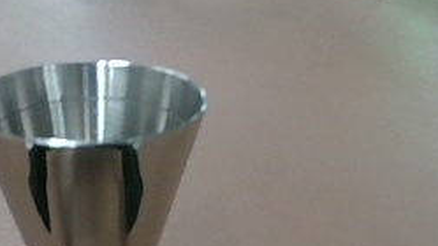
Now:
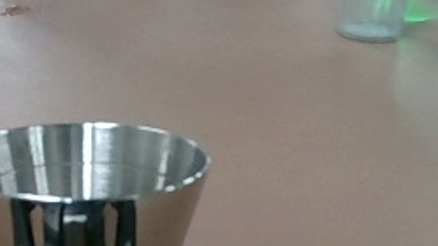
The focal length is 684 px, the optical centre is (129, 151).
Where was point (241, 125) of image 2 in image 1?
[205, 42]
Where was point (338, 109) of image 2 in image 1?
[304, 34]
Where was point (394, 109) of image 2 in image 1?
[359, 36]
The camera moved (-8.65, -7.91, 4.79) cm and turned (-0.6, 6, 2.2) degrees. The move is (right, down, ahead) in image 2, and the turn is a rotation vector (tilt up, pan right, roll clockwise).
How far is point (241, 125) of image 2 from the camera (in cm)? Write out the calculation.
Same point in image 1: (205, 42)
Lens distortion: small
With the camera's turn undone = (205, 42) rotated by (0.6, -6, -2.2) degrees = (129, 34)
Disparity in x = 129 − 241 = -112 px
Pixels from centre = 129 − 129 = 0 px
Depth = (focal length × move right − pixels from centre × move ahead) ÷ disparity = (684 × (-8.65) − 0 × 4.79) ÷ (-112) = (-5916.6 − 0) ÷ (-112) = -5916.6 ÷ (-112) = 52.8 cm
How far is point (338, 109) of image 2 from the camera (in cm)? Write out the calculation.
Same point in image 1: (304, 34)
Lens distortion: small
With the camera's turn undone = (304, 34) rotated by (0.6, -6, -2.2) degrees = (225, 24)
Disparity in x = 225 − 338 = -113 px
Pixels from centre = 225 − 129 = 96 px
Depth = (focal length × move right − pixels from centre × move ahead) ÷ disparity = (684 × (-8.65) − 96 × 4.79) ÷ (-113) = (-5916.6 − 459.84) ÷ (-113) = -6376.44 ÷ (-113) = 56.4 cm
